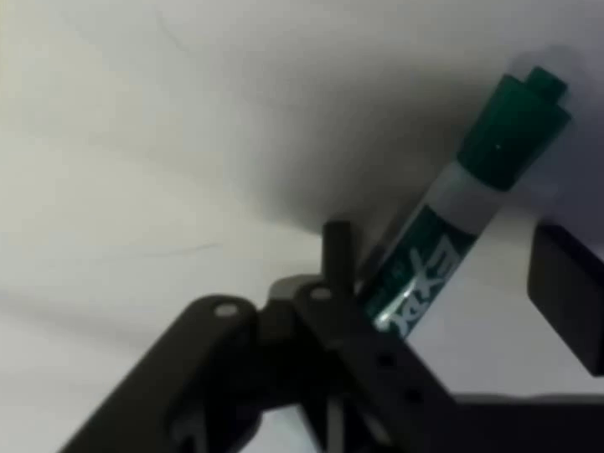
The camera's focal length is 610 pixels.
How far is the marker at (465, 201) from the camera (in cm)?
15.0
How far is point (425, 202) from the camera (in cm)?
15.7
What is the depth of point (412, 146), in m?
0.157
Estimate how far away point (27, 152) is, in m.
0.162
